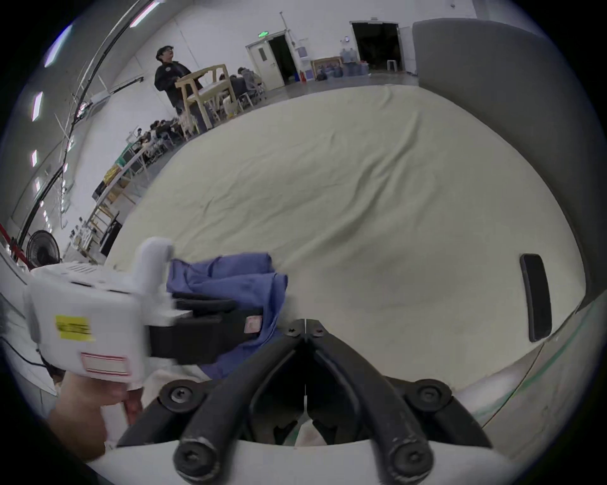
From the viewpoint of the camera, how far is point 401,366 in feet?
0.536

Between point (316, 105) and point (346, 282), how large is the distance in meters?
0.883

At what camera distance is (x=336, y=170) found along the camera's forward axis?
0.379 meters

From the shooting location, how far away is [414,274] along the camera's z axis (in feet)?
0.714

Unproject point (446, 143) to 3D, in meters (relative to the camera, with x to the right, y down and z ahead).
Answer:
(0.398, -0.277, 0.343)

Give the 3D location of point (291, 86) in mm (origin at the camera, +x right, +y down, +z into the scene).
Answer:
(-397, -5078, 4410)

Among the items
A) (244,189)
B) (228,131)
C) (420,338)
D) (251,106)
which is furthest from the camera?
(251,106)

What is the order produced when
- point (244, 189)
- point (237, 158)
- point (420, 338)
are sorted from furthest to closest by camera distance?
point (237, 158) → point (244, 189) → point (420, 338)

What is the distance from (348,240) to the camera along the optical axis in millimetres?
275

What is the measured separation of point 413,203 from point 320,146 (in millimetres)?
306

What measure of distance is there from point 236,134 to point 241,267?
0.851 meters

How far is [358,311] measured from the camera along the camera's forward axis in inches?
8.57

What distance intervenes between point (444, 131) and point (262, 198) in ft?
1.948

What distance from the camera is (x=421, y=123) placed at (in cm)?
42.1

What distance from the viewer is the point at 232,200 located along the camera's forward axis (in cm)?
43.0

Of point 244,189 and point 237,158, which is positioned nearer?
point 244,189

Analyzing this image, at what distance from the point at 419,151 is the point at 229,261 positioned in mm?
481

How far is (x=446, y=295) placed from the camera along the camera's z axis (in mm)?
188

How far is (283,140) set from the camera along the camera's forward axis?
554 millimetres

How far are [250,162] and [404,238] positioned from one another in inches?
19.36

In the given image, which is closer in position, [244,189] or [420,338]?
[420,338]

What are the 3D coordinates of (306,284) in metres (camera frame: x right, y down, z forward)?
(0.004, 0.060, 0.258)
